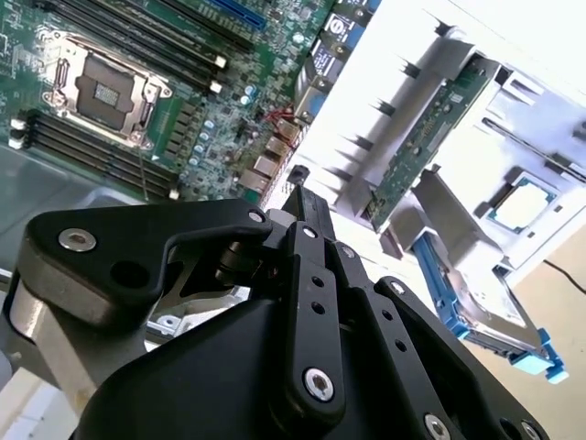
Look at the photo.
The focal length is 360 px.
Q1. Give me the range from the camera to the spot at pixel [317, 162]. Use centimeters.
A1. Its depth is about 19.4 cm.

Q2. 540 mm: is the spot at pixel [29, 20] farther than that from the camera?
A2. no

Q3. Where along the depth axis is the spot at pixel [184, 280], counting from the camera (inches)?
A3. It's about 3.8 in away.

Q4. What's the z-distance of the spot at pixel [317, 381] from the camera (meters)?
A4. The depth is 0.063 m.

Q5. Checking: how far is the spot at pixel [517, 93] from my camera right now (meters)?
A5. That's 0.311 m.

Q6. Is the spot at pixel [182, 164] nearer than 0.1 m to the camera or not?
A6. no

